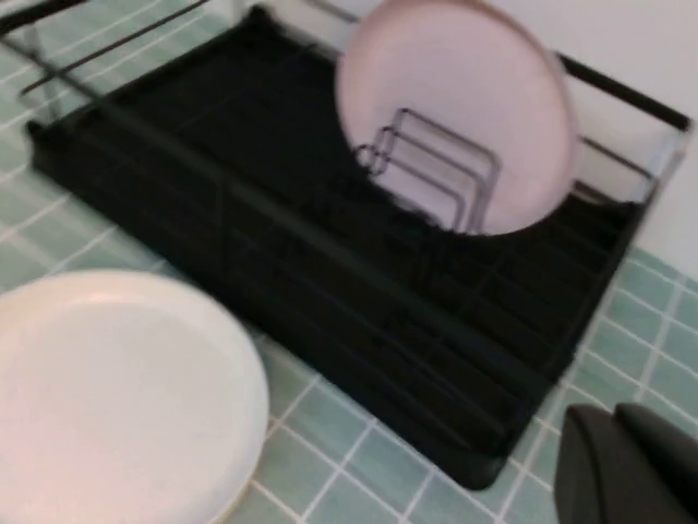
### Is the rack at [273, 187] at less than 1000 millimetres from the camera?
Yes

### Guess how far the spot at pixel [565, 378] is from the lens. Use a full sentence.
The spot at pixel [565, 378] is at a depth of 480 millimetres.

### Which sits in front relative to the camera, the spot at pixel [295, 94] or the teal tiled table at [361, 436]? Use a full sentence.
Comparing the spot at pixel [295, 94] with the teal tiled table at [361, 436], the nearer to the camera is the teal tiled table at [361, 436].

